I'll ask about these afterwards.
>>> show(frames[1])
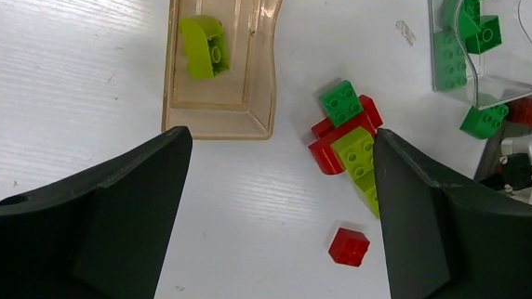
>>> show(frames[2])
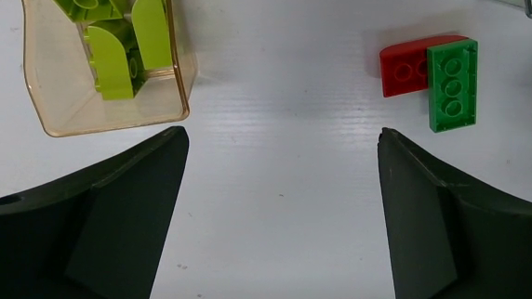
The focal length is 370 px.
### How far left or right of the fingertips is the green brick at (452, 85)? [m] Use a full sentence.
I need to move sideways to line up with the green brick at (452, 85), and the move is 0.121 m to the right.

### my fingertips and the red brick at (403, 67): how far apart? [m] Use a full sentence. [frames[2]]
The straight-line distance between the gripper tips and the red brick at (403, 67) is 0.141 m.

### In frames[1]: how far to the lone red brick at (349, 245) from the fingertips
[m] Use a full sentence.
The straight-line distance between the gripper tips and the lone red brick at (349, 245) is 0.281 m.

